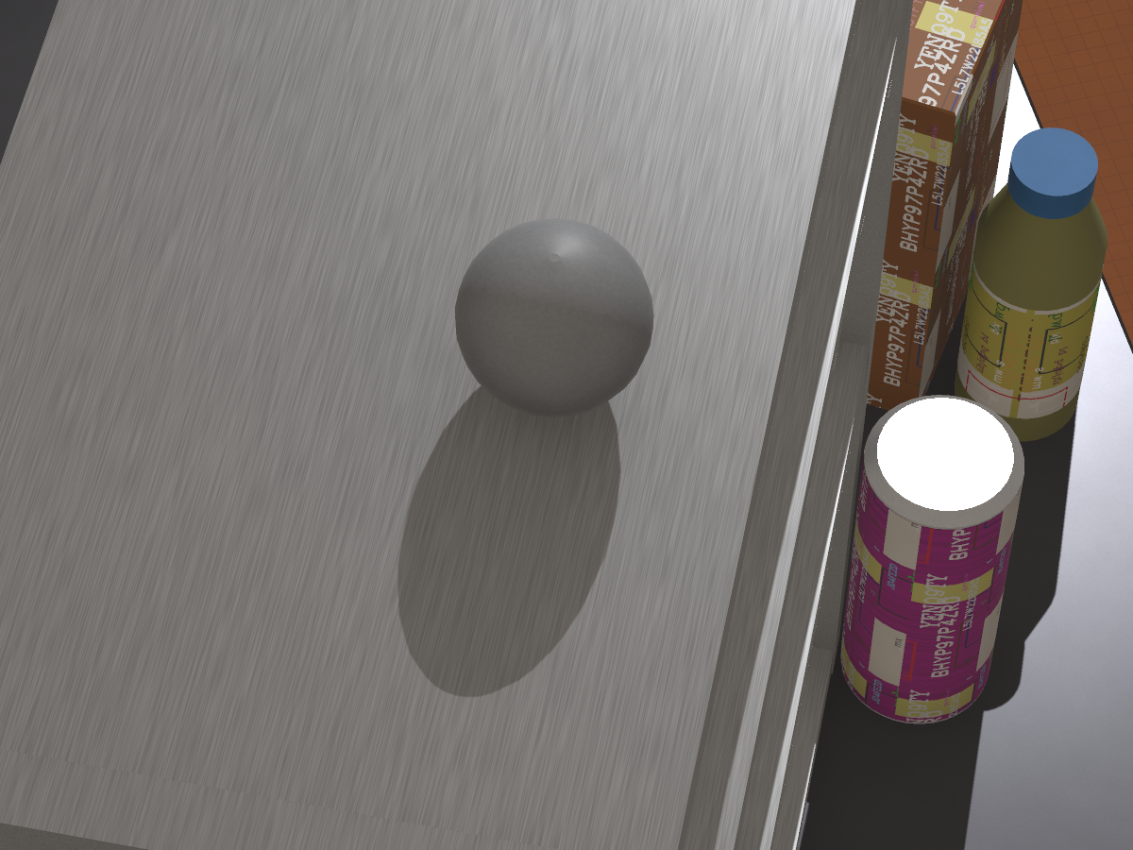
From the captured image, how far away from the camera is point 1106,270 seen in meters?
2.586

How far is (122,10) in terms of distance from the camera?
894 millimetres

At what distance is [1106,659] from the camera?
1466 mm

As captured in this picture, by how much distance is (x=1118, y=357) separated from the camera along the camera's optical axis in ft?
5.057

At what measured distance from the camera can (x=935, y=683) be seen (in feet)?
4.671

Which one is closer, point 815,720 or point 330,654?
point 330,654

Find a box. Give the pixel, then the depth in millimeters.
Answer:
[939,183], 1409 millimeters

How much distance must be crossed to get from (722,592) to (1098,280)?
0.672 meters

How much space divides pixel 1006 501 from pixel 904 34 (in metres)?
0.227

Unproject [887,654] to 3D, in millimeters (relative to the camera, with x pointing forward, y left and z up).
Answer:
(1415, -110, -79)

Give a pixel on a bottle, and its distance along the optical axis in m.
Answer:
(1034, 286), 1.441 m

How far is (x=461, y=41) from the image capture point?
890 millimetres

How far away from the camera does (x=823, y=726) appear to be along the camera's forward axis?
1450mm

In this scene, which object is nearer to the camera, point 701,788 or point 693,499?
point 693,499

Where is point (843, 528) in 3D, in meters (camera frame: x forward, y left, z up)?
(1.385, -0.093, -0.035)

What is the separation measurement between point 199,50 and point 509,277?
0.386 feet

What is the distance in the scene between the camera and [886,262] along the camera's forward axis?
1.455 meters

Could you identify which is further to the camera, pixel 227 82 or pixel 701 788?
pixel 701 788

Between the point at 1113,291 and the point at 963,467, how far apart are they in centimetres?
124.8
